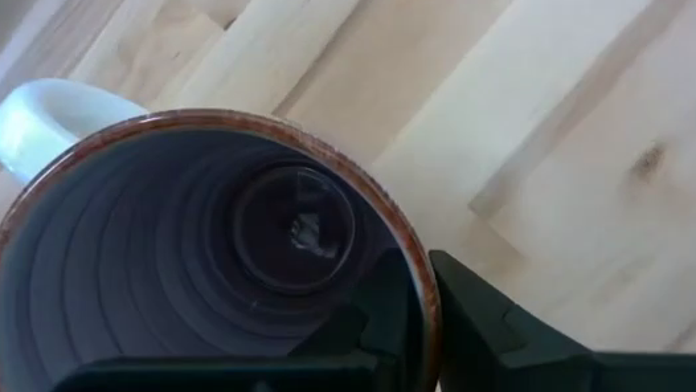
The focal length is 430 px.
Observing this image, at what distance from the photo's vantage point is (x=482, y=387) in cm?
6.0

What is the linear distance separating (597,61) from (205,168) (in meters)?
0.166

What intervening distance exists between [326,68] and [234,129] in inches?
4.84

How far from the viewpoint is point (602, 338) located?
18.9 cm

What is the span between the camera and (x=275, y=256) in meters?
0.159

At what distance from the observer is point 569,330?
7.52 inches

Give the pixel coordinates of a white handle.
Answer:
[28, 115]

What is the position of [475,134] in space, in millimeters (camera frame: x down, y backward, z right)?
(-28, -188, 57)

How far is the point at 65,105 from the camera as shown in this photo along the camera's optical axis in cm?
12.2

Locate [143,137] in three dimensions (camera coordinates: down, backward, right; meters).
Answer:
(-0.012, -0.088, -0.041)

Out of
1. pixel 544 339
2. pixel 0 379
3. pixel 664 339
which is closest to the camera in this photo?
pixel 544 339

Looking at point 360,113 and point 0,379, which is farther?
point 360,113

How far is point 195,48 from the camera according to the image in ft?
0.660

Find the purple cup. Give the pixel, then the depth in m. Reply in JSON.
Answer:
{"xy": [215, 284], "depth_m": 0.143}

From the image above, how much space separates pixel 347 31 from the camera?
19.2cm

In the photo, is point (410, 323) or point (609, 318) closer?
point (410, 323)

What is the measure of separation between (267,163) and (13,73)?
15.2 cm

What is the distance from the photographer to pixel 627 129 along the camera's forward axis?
0.590ft

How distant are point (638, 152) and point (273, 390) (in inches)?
7.88
